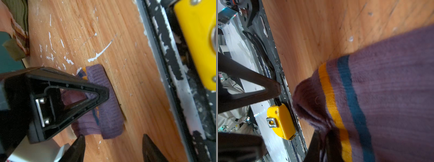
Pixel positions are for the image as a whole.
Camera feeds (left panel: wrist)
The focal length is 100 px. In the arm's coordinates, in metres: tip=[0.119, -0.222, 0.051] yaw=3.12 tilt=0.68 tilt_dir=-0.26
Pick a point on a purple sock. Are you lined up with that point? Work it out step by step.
Purple sock: pixel (106, 105)
Spot straight below the gripper: (131, 117)
Gap right in the image ≈ -0.026 m
Gap up in the image ≈ 0.016 m
Image right, in the arm's axes = (cos(yaw), sin(yaw)) = (cos(3.12), sin(3.12)) = (-1.000, 0.022)
Image up, in the arm's axes = (-sin(yaw), cos(yaw)) = (-0.022, -1.000)
Move = gap right × image right + gap up × image up = -0.026 × (-1.000, 0.022) + 0.016 × (-0.022, -1.000) = (0.026, -0.017) m
Goal = tip + move = (0.119, -0.222) + (0.026, -0.017) = (0.145, -0.239) m
Distance to move = √(0.026² + (-0.017)²) = 0.031 m
Lined up (within 0.02 m)? 0.031 ≥ 0.02, so no
